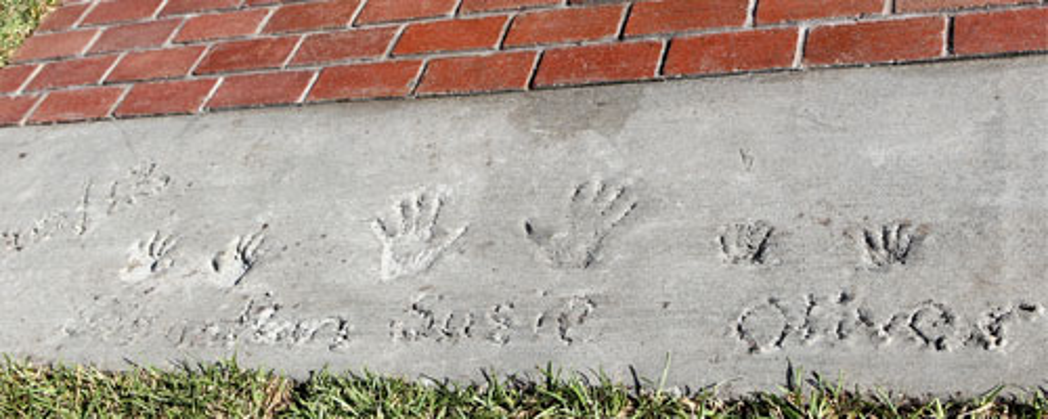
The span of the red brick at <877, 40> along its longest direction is 7.7 in.
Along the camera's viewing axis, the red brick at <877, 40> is 94.9 in out.
